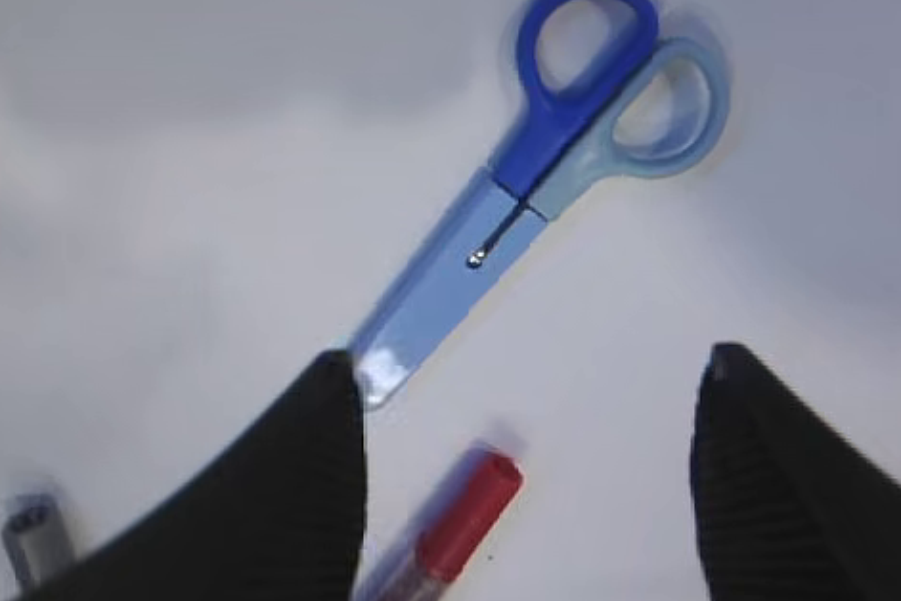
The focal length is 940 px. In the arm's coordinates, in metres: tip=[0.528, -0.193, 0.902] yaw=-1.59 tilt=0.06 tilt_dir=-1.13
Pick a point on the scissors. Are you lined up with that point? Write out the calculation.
Scissors: at (561, 150)
Going straight down, the gripper lands at: (491, 103)
Error right in the image ~ 0.016 m
Error up in the image ~ -0.009 m
Image right, in the arm's axes = (cos(yaw), sin(yaw)) = (cos(-1.59), sin(-1.59)) = (-0.019, -1.000)
Image up, in the arm's axes = (-sin(yaw), cos(yaw)) = (1.000, -0.019)
Move = error right * image right + error up * image up = 0.016 * (-0.019, -1.000) + (-0.009) * (1.000, -0.019) = (-0.009, -0.016) m
New position = tip + move = (0.528, -0.193) + (-0.009, -0.016) = (0.519, -0.209) m
Distance to move = sqrt((-0.009)**2 + (-0.016)**2) = 0.018 m
Lined up (within 0.02 m)? 0.018 < 0.02, so yes
